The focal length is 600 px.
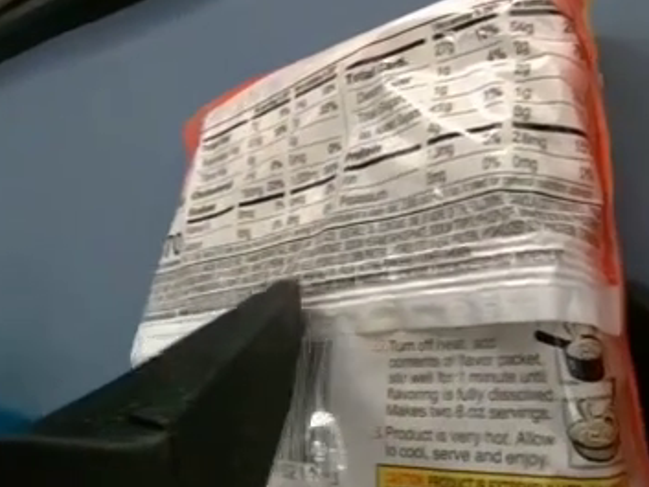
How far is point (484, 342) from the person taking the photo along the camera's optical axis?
0.277 ft

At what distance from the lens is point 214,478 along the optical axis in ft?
0.24

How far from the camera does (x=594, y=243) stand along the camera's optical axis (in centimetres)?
7.9

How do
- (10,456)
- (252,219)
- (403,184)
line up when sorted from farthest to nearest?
(252,219) → (403,184) → (10,456)

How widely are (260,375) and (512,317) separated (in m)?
0.04

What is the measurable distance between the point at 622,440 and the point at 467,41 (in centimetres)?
6.7

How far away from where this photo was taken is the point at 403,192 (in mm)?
96

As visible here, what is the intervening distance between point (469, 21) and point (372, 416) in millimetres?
68

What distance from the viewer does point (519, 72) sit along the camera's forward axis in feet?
0.30

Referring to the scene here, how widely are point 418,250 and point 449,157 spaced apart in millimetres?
16

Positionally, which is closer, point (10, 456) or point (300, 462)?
point (10, 456)

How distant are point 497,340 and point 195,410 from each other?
0.04 meters

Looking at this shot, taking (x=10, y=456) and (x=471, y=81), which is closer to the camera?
(x=10, y=456)

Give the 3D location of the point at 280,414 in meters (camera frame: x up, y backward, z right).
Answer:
(-0.026, -0.095, -0.006)

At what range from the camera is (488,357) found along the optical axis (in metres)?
0.08

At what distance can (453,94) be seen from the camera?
0.10 m

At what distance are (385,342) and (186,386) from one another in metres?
0.03

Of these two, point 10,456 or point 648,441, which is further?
point 648,441

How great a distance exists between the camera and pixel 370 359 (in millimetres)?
95

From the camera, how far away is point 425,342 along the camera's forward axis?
3.54 inches

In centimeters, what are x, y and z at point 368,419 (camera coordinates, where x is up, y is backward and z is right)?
(-2.7, -9.4, 0.7)

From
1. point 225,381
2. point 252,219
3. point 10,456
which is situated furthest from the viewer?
point 252,219

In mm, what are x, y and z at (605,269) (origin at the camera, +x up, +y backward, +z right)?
(-4, -79, 39)
